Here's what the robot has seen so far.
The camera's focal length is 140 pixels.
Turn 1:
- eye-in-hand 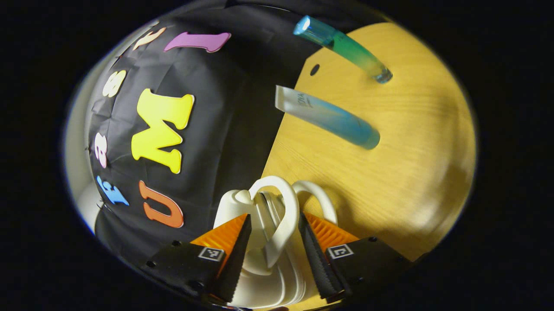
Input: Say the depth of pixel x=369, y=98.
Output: I'd estimate 16.8 cm.
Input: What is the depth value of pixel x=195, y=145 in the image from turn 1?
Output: It's roughly 44.1 cm from the lens.
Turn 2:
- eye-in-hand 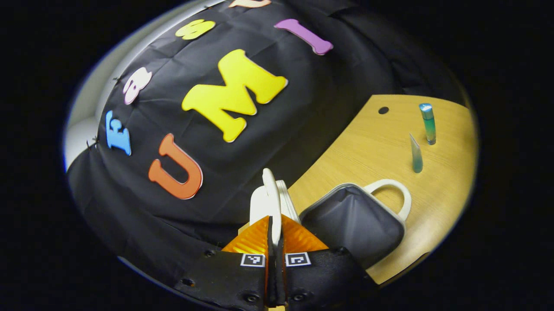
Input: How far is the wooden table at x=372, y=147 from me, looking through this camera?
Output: Roughly 40.0 cm.
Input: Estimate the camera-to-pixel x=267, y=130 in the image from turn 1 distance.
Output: Around 48.6 cm.
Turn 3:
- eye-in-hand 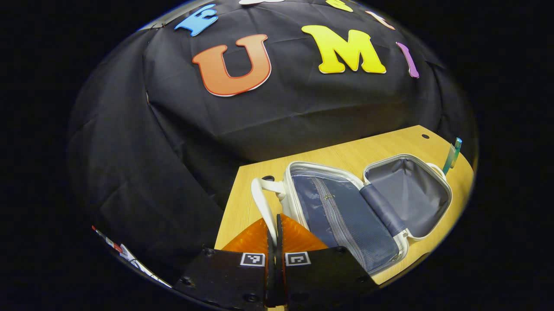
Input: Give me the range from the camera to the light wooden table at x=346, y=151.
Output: Roughly 49.7 cm from the viewpoint.
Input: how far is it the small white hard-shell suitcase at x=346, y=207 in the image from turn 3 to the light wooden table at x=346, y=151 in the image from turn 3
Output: Approximately 34.1 cm.
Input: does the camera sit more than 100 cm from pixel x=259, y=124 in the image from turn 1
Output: No.
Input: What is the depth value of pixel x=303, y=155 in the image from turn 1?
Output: It's 32.2 cm away.
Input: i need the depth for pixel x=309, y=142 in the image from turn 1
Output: It's roughly 31.6 cm from the lens.
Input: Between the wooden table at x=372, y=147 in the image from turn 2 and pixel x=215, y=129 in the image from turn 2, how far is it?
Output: That's roughly 58.3 cm.
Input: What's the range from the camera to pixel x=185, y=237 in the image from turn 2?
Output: Close to 54.8 cm.
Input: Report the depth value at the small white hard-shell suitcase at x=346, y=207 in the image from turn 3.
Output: 22.1 cm from the camera.
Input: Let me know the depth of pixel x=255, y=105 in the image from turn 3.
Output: It's 48.1 cm away.
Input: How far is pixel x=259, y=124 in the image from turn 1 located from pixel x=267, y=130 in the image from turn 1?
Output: Somewhere around 3.8 cm.
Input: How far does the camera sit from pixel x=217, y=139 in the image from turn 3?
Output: About 54.3 cm from the camera.
